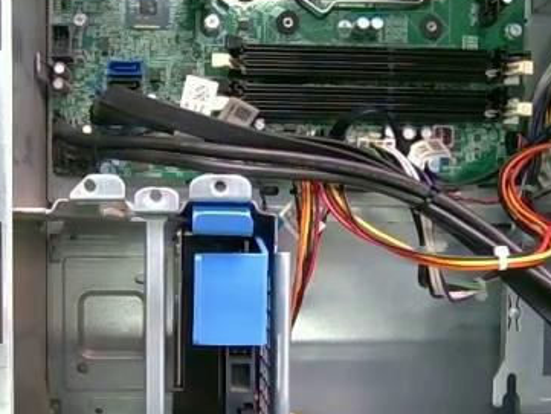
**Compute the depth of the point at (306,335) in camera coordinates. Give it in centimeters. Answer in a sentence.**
The z-distance from the camera to the point at (306,335) is 32.8 cm.

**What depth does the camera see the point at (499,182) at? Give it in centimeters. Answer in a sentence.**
The z-distance from the camera to the point at (499,182) is 30.1 cm.

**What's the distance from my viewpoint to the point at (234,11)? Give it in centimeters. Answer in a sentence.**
The depth of the point at (234,11) is 31.4 cm.

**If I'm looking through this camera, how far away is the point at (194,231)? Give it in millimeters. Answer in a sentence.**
The estimated depth of the point at (194,231) from the camera is 165 mm.

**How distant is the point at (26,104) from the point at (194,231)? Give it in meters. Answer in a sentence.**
From the point at (194,231) to the point at (26,104) it is 0.146 m.

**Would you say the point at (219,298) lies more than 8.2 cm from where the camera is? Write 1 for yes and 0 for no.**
1

